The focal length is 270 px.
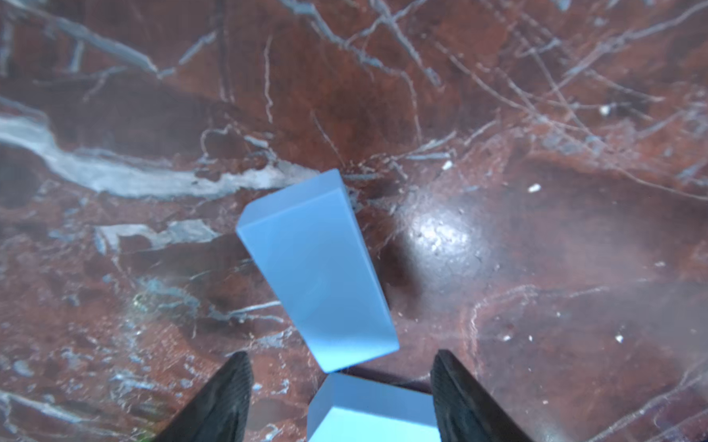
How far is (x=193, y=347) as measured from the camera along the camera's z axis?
0.342 feet

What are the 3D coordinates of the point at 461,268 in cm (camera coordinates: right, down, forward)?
(3.9, 1.6, 10.0)

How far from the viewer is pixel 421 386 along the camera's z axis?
0.132 m

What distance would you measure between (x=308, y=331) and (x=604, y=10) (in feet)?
0.364

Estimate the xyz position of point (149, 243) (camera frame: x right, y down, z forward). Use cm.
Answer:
(-6.4, 0.6, 8.1)

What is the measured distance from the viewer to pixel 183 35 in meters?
0.058

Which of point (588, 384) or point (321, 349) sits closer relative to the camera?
point (321, 349)

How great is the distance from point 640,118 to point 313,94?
3.69 inches

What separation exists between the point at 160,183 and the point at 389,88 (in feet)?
0.223

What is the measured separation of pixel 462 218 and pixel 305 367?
8.7cm

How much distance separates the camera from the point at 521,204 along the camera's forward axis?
8.9cm

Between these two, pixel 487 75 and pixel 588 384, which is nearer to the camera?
pixel 487 75

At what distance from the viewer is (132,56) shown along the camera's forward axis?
0.193ft

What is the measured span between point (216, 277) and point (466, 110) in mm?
92

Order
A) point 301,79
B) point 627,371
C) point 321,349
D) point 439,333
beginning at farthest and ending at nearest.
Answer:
1. point 627,371
2. point 439,333
3. point 321,349
4. point 301,79

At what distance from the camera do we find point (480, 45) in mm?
66

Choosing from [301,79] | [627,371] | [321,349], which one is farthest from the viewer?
[627,371]

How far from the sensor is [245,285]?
0.093 metres

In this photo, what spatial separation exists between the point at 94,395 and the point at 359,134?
0.500ft

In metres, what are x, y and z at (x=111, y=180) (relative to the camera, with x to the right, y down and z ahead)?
(-0.068, -0.011, 0.071)

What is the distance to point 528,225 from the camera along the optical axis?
0.094 metres

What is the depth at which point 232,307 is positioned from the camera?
0.319 ft
